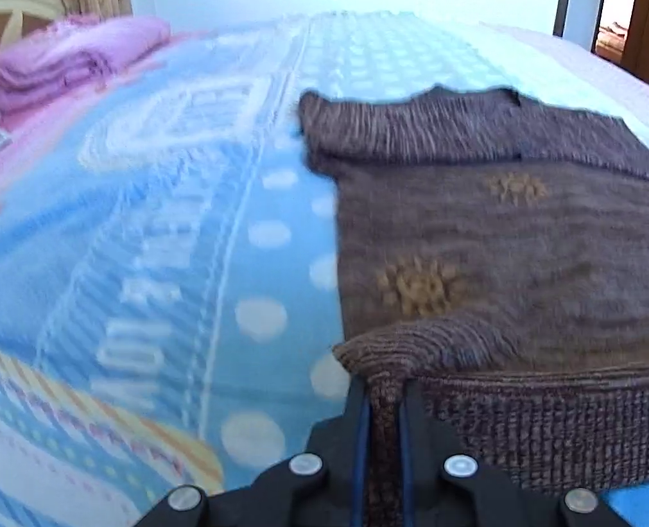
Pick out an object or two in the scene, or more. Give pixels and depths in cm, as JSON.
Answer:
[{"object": "small brown knitted sweater", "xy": [529, 264], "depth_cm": 23.8}, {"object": "bed cover", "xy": [150, 251], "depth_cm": 27.3}]

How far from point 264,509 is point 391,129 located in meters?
0.395

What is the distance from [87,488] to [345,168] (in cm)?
30.1

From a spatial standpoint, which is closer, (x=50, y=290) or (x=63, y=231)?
(x=50, y=290)

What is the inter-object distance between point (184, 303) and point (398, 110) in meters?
0.352

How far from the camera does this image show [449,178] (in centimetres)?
32.8

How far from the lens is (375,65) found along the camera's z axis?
627 millimetres

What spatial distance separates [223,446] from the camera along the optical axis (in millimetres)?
170

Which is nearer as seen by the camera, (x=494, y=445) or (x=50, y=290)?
(x=494, y=445)

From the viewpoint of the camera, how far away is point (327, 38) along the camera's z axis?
814 mm

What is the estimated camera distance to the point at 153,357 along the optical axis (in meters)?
0.205

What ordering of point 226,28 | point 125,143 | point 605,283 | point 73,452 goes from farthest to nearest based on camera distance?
point 226,28 → point 125,143 → point 605,283 → point 73,452

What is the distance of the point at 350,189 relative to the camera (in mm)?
309

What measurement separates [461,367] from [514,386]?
2.0 centimetres

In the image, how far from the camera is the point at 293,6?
1.943 m

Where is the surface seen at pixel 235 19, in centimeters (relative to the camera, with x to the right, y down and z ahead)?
(-57.6, -145.0, 198.4)

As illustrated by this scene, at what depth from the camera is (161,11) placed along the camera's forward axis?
1.906 metres

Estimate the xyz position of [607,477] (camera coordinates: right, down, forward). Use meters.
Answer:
(0.106, 0.082, 0.105)
